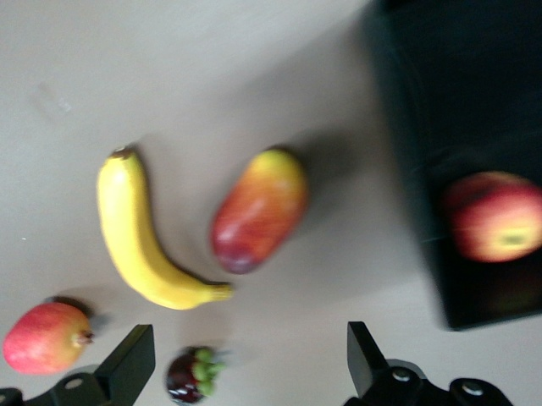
the red-yellow oval fruit aperture needed - 6.1 cm
the yellow banana camera depth - 31.0 cm
the red-yellow oval fruit len - 11.5 cm
measured depth of the apple - 24.1 cm
